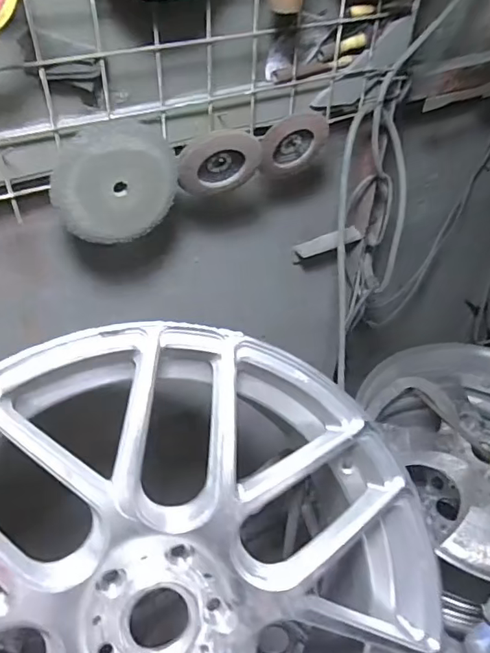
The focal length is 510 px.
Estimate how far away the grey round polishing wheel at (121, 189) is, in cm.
52.1
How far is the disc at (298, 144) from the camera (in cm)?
61.3
